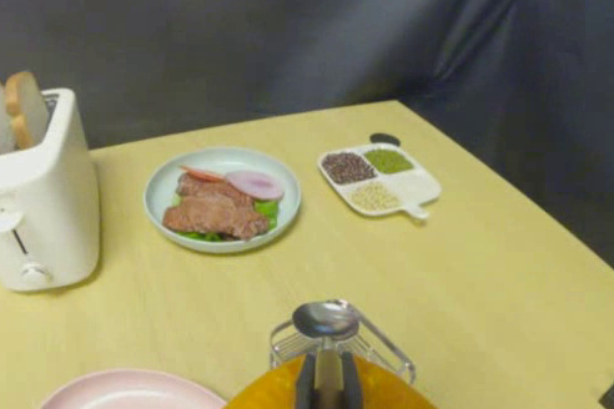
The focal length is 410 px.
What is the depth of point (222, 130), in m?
0.68
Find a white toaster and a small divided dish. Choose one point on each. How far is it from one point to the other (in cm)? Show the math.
White toaster: at (23, 192), depth ≈ 27.5 cm
Small divided dish: at (389, 192), depth ≈ 56.6 cm
Offset in the image plane ≈ 34.4 cm
Depth offset = 56.6 − 27.5 = 29.1 cm
Straight-line distance = √(offset in the image plane² + depth offset²) = √(34.4² + 29.1²) = 45.1 cm
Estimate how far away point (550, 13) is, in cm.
79.9
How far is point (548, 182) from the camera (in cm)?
98.1
